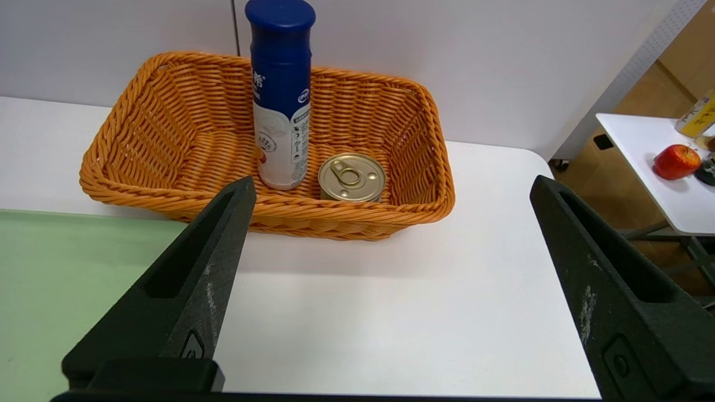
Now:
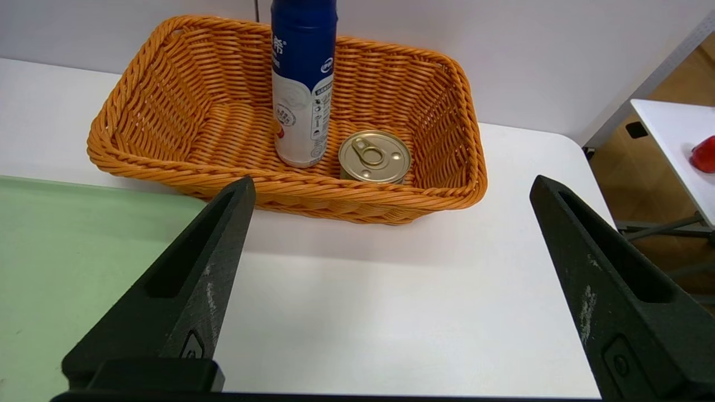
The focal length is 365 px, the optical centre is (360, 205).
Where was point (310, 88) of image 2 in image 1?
[289, 117]
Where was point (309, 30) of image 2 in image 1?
[286, 66]
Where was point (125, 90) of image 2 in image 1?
[114, 124]
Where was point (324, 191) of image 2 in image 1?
[305, 211]
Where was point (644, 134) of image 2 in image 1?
[611, 145]
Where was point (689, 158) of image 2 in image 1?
[652, 167]
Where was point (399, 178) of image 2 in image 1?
[375, 196]
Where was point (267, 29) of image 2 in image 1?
[247, 62]
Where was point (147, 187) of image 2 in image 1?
[135, 214]
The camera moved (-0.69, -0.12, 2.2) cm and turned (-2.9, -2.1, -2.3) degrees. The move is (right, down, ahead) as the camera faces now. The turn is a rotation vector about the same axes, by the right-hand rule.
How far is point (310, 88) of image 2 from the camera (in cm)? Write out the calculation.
Match in image 1: (289, 117)
Lens distortion: small
Corrected for the turn = (289, 117) rotated by (2.9, 2.1, 2.3) degrees = (306, 95)
Shift in y = 95 - 88 = 7 px, too small to triangulate
Depth ~ 28.3 cm
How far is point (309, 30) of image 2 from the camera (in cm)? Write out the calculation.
Match in image 1: (286, 66)
Lens distortion: small
Corrected for the turn = (286, 66) rotated by (2.9, 2.1, 2.3) degrees = (304, 43)
Shift in y = 43 - 30 = 13 px
Pixels from centre = 43 - 205 = -162 px
Depth = (focal length * move down - pixels from centre * move ahead) / shift = (365 * (-0.12) - (-162) * 2.2) / 13 = (-43.8 - (-356.4)) / 13 = 312.6 / 13 = 24.0 cm
